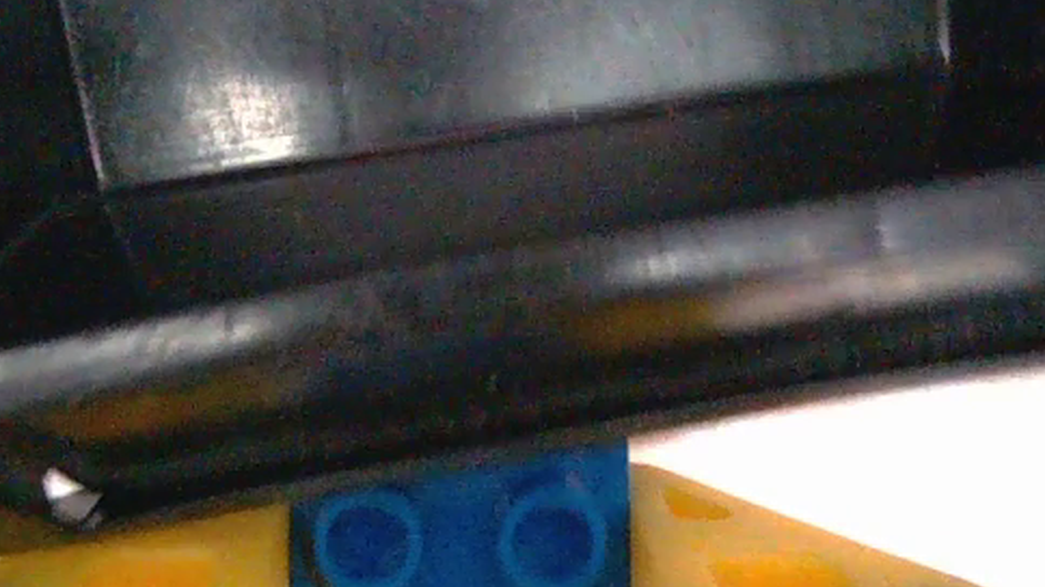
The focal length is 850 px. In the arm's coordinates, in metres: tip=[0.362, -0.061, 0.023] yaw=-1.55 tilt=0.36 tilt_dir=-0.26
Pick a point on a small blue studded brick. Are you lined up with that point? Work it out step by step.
Small blue studded brick: pixel (467, 525)
Spot straight below the gripper: (459, 511)
Offset right in the image ≈ -0.001 m
Offset up in the image ≈ 0.007 m
Image right, in the arm's axes = (cos(yaw), sin(yaw)) = (cos(-1.55), sin(-1.55)) = (0.021, -1.000)
Image up, in the arm's axes = (-sin(yaw), cos(yaw)) = (1.000, 0.021)
Move = offset right × image right + offset up × image up = -0.001 × (0.021, -1.000) + 0.007 × (1.000, 0.021) = (0.007, 0.001) m
Goal = tip + move = (0.362, -0.061) + (0.007, 0.001) = (0.369, -0.060) m
Length of the move = √(0.007² + 0.001²) = 0.007 m
Lined up (within 0.02 m)? 0.007 < 0.02, so yes
